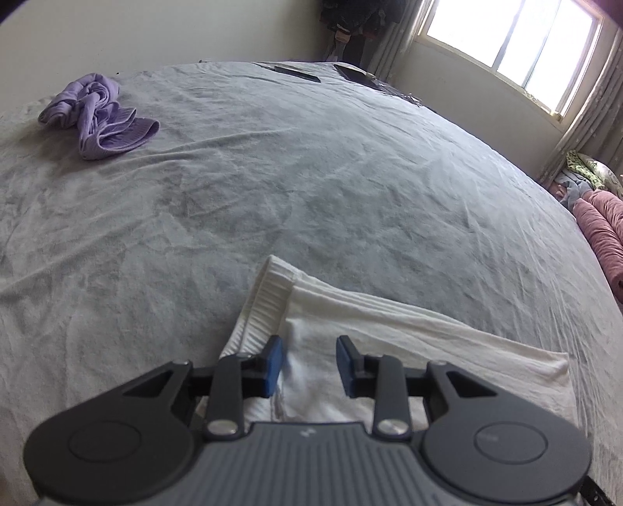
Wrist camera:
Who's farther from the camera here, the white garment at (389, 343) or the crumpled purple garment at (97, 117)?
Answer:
the crumpled purple garment
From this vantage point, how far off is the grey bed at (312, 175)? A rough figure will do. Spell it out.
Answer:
thirty-four centimetres
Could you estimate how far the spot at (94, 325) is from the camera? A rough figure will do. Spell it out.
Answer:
fourteen centimetres
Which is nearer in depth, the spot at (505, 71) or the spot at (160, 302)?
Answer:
the spot at (160, 302)
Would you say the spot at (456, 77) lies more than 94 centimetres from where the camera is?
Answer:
yes
